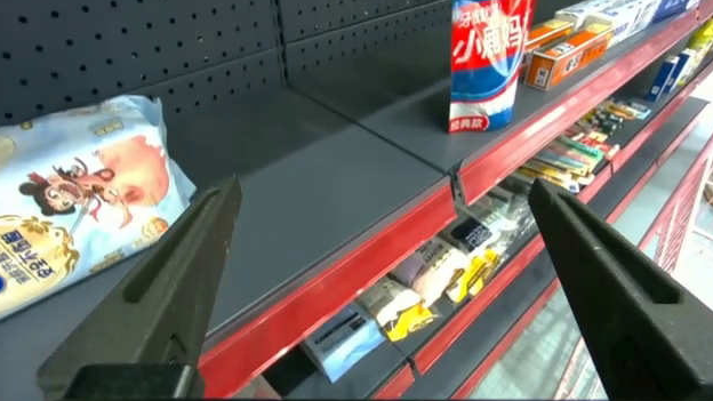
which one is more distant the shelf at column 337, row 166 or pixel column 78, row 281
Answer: The shelf at column 337, row 166.
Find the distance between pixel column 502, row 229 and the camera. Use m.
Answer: 0.778 metres.
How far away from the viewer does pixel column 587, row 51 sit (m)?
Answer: 0.556 metres.
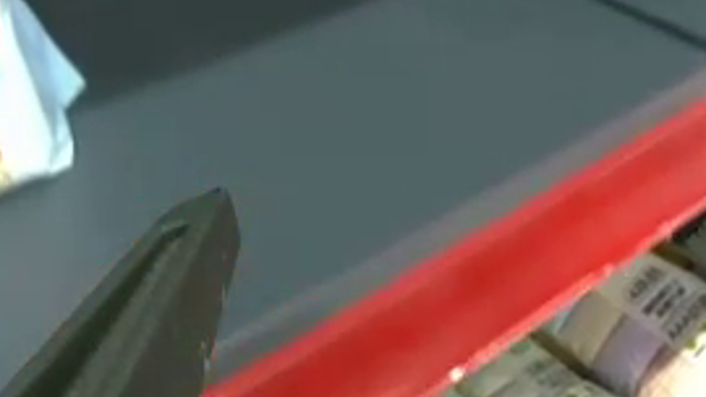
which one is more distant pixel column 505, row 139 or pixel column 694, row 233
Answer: Pixel column 694, row 233.
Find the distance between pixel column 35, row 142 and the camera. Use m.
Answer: 0.308 metres.
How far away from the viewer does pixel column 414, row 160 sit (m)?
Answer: 0.298 metres.
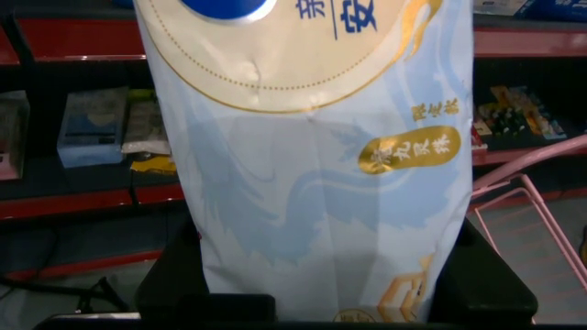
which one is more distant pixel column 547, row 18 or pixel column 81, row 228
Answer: Pixel column 81, row 228.
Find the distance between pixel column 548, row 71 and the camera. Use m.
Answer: 1.020 metres.
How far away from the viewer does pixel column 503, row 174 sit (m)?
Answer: 0.490 metres.
